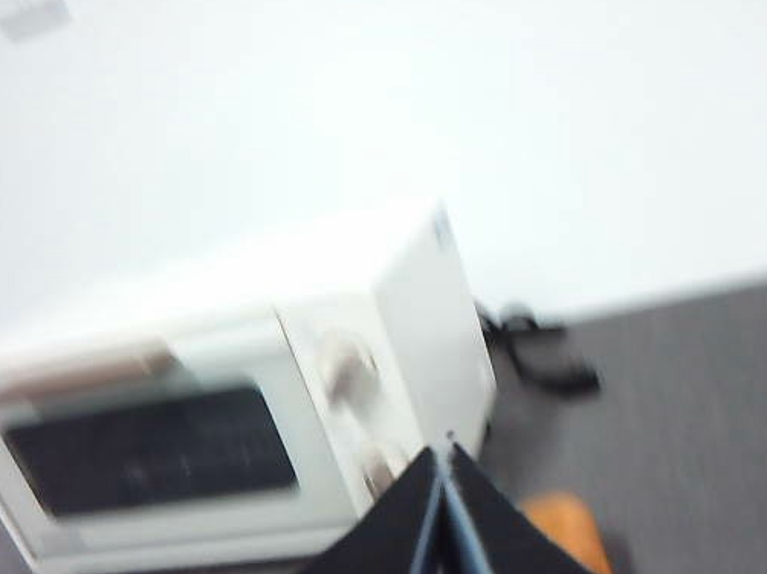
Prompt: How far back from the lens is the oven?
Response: I'd estimate 18.0in.

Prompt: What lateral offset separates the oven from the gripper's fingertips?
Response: Estimate: 5.4in to the left.

